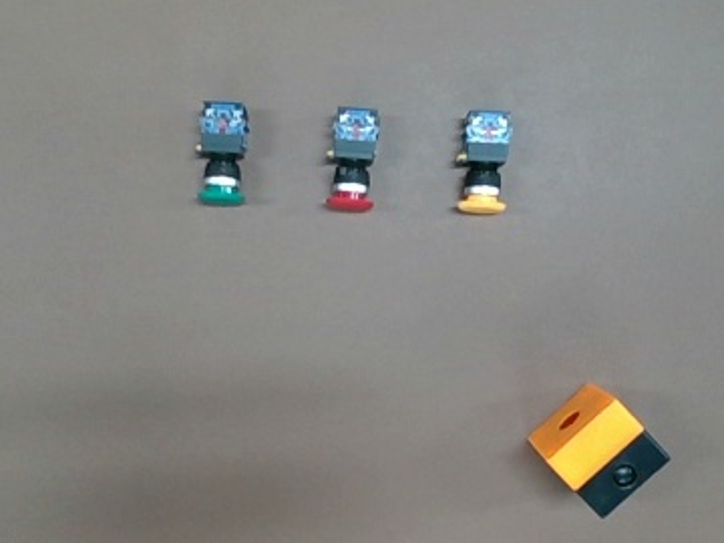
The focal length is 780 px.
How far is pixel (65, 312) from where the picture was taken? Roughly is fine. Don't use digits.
sixty-six centimetres
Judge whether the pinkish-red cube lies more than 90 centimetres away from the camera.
not in this picture
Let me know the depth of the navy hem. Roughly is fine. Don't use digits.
no navy hem in this image
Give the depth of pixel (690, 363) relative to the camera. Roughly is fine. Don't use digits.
sixty-six centimetres
